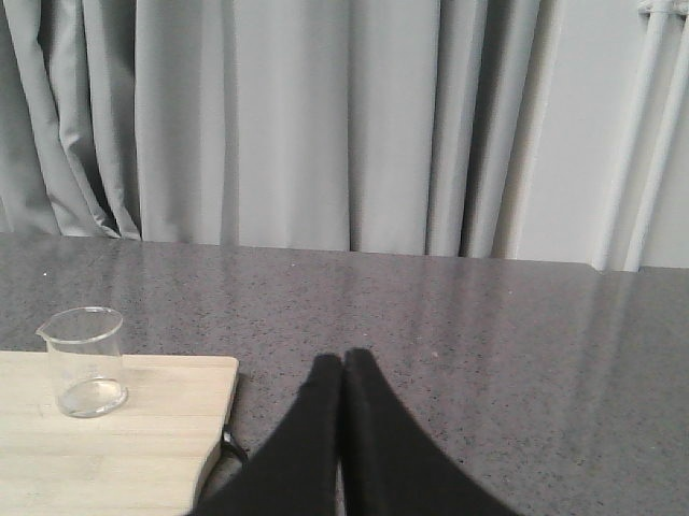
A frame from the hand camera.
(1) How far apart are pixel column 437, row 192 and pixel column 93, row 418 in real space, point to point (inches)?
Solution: 20.6 inches.
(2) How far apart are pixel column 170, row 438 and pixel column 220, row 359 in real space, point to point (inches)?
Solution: 3.8 inches.
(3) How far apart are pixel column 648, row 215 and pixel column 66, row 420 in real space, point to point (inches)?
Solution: 28.9 inches.
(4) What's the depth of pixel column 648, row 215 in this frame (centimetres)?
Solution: 73.7 centimetres.
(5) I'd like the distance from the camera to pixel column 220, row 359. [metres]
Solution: 0.435 metres.
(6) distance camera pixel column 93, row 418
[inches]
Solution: 14.1 inches.
